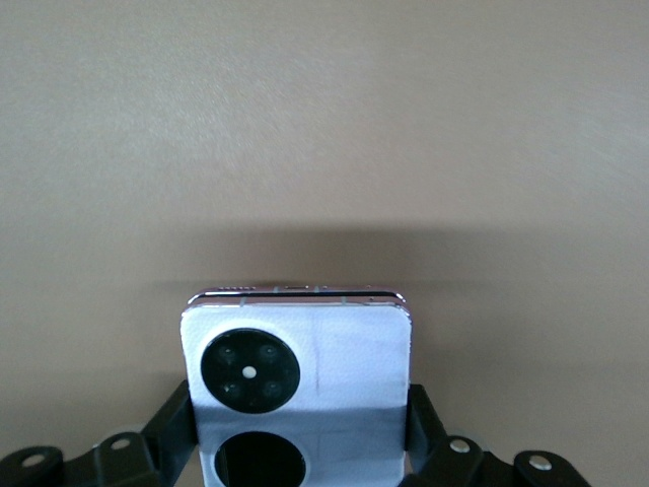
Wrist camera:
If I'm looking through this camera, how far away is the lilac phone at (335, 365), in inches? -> 5 inches
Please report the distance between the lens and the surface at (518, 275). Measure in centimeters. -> 18 centimeters
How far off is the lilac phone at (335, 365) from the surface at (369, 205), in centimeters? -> 7 centimeters
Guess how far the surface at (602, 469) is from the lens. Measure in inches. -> 8 inches
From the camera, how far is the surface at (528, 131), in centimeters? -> 17 centimeters
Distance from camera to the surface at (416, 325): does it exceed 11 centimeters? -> yep
